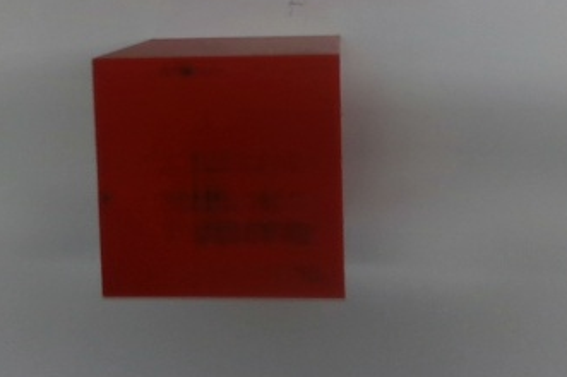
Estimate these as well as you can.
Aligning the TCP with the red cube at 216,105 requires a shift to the left.
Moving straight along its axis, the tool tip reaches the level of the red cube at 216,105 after 30 millimeters.
